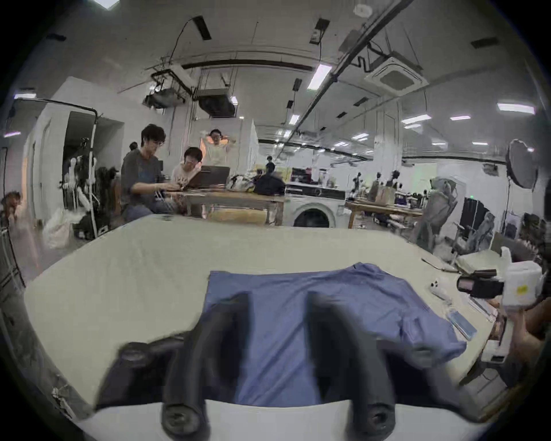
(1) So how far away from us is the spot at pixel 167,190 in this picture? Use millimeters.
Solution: 1124 mm.
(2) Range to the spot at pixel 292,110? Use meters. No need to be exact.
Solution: 7.03 m.
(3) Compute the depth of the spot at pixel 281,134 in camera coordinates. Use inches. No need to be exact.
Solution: 295 in.
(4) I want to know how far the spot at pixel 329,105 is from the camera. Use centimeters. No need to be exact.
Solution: 676 cm.
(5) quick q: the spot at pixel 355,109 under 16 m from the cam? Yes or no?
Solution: Yes.
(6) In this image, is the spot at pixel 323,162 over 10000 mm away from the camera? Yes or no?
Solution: No.
